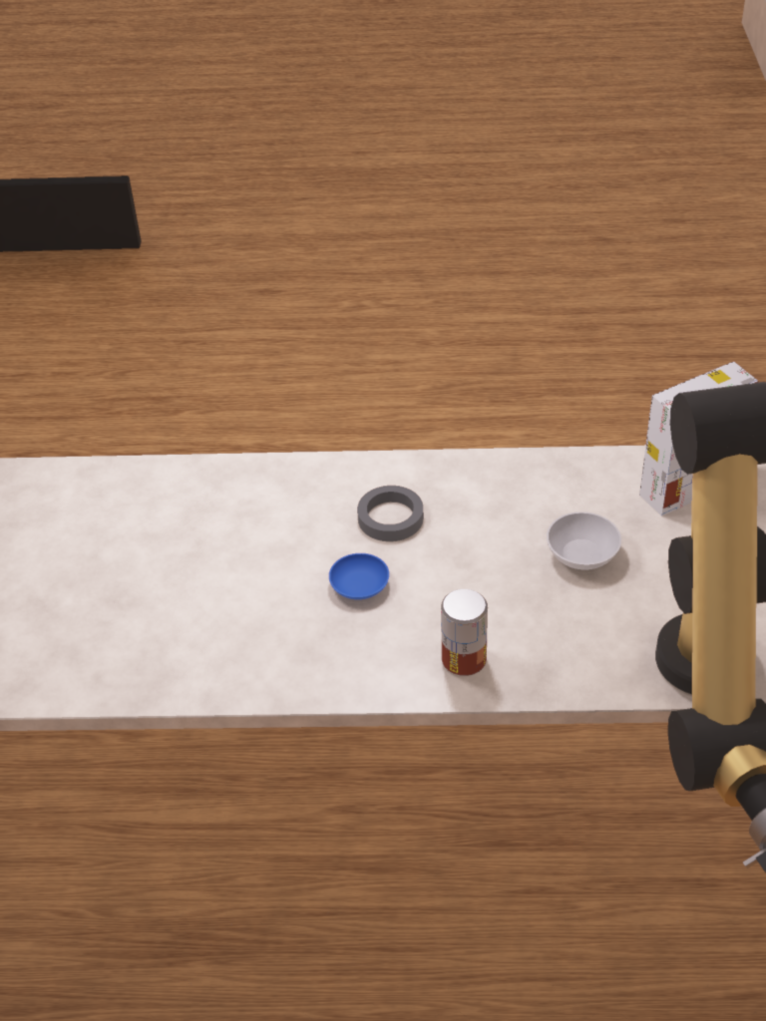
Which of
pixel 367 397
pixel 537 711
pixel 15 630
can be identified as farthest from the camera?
pixel 367 397

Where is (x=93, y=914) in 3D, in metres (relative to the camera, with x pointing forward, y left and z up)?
(2.385, 0.514, -0.718)

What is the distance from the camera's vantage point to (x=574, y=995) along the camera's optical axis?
2.244 m

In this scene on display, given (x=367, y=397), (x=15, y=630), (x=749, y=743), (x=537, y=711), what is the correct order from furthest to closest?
(x=367, y=397) → (x=15, y=630) → (x=537, y=711) → (x=749, y=743)

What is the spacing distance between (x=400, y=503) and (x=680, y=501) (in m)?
0.454

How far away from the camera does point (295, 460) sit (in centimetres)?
229.9

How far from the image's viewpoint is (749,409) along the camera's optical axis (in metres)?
1.678

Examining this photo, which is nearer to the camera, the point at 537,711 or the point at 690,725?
the point at 690,725

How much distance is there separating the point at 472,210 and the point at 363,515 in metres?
2.082

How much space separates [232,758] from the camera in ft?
8.583

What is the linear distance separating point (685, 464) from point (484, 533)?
495mm

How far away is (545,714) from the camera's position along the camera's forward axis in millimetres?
1900

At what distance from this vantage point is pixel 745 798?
1.668 m

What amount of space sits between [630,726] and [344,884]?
64.9cm

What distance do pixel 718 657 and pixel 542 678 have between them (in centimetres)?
31.3

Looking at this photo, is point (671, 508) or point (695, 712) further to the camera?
point (671, 508)

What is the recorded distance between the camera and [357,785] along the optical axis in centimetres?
256.0

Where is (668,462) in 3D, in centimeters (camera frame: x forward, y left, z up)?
(208.8, -44.4, 7.5)

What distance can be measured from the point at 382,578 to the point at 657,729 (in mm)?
834

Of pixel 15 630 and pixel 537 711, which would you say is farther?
pixel 15 630

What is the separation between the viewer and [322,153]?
14.081 feet

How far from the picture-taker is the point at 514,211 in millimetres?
3999

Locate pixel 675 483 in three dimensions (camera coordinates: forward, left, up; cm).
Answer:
(212.9, -46.4, 4.3)
